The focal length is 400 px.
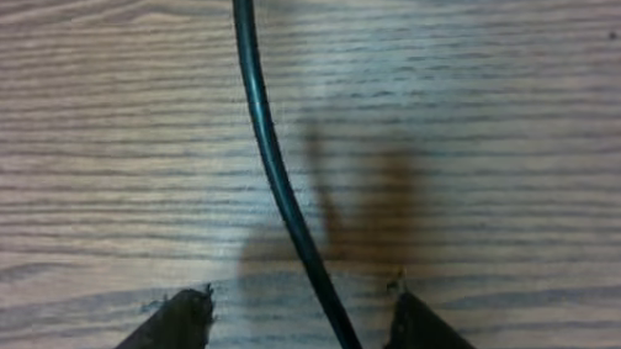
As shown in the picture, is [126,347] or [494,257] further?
[494,257]

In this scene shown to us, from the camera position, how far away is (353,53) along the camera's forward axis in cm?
11.9

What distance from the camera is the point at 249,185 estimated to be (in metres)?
0.124

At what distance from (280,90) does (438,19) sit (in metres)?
0.051

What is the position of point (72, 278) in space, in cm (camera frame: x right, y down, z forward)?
(-8.0, 3.5, 13.2)

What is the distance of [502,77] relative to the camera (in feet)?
0.376

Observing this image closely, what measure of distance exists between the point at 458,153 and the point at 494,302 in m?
0.044

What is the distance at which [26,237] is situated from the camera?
13.4 cm

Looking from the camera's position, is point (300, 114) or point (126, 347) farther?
point (300, 114)

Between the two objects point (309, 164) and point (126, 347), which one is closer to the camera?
point (126, 347)

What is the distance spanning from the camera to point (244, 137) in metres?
0.124

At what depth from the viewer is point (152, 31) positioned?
0.414 ft

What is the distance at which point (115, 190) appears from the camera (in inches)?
5.09

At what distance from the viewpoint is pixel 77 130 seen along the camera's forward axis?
5.13 inches

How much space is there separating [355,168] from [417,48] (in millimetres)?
40

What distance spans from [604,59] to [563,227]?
4.8 centimetres

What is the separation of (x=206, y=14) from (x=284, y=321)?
99 mm

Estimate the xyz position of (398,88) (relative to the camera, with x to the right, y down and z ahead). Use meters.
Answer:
(0.026, -0.026, 0.118)

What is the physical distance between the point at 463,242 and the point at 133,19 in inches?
4.89

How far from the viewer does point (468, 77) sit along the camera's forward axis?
0.379 ft

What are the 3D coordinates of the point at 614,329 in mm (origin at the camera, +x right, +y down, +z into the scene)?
(85, 44, 113)
